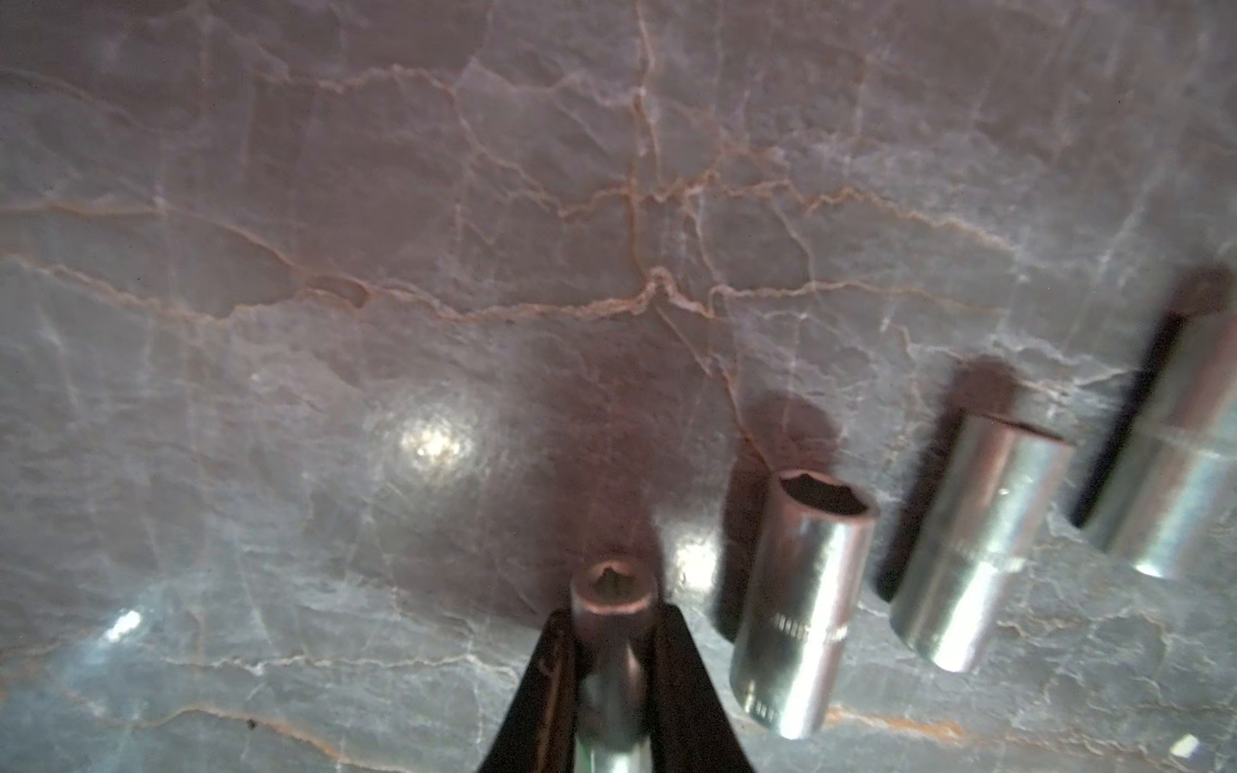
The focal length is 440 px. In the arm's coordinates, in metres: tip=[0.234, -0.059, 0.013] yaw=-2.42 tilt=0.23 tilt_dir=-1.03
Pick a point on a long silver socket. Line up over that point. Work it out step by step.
Long silver socket: at (805, 583)
Where the gripper would land: (614, 629)
Gap right in the picture: about 0.036 m
Gap up in the picture: about 0.019 m
Picture right, in the arm's axes = (cos(yaw), sin(yaw)) = (cos(-2.42), sin(-2.42)) = (-0.751, -0.661)
Picture up, in the arm's axes = (-sin(yaw), cos(yaw)) = (0.661, -0.751)
Move = gap right * picture right + gap up * picture up = 0.036 * (-0.751, -0.661) + 0.019 * (0.661, -0.751) = (-0.014, -0.038) m
New position = tip + move = (0.234, -0.059) + (-0.014, -0.038) = (0.220, -0.097) m
Distance to move = sqrt((-0.014)^2 + (-0.038)^2) = 0.040 m
Lined up to begin with (within 0.02 m)? 0.040 >= 0.02, so no
